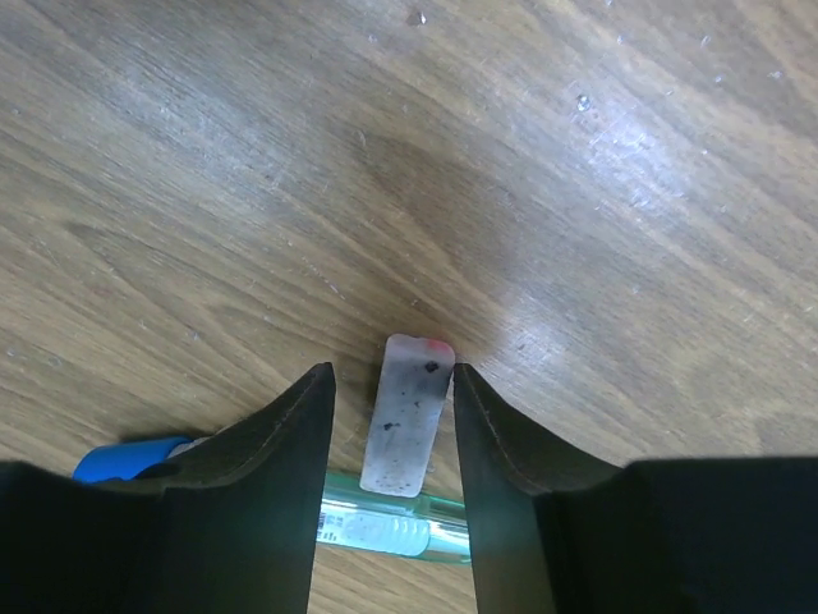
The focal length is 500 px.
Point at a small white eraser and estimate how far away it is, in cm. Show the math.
Location: (407, 416)
Endpoints: (373, 409), (438, 422)
Apparent size = √((438 - 373)² + (422 - 409)²) = 66 px
True size ≈ 2.0 cm
Depth = focal length × true size / apparent size = 500 × 2.0 / 66 = 15.2 cm
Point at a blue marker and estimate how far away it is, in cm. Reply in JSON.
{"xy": [122, 458], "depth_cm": 15.7}
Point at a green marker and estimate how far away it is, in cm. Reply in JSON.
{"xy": [384, 527], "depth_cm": 17.0}
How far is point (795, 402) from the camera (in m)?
0.161
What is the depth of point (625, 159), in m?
0.130
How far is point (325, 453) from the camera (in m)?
0.132
